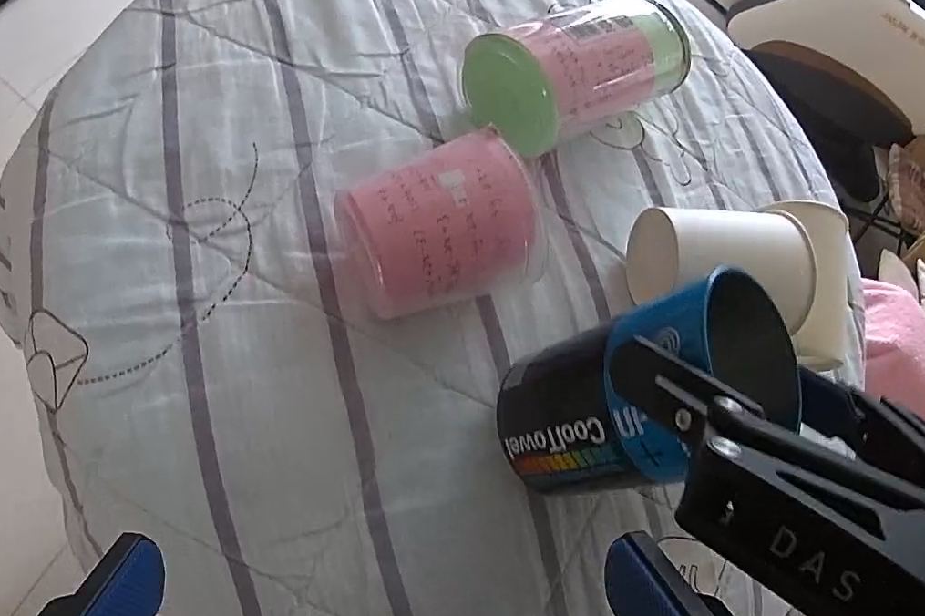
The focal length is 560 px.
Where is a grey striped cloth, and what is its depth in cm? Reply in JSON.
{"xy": [309, 460], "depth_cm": 21.8}
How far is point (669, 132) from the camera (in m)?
0.30
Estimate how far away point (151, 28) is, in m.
0.24
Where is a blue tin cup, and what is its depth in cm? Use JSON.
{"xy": [567, 431], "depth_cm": 18.9}
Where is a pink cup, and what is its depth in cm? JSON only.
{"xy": [440, 230], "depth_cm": 19.3}
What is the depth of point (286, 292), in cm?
23.0
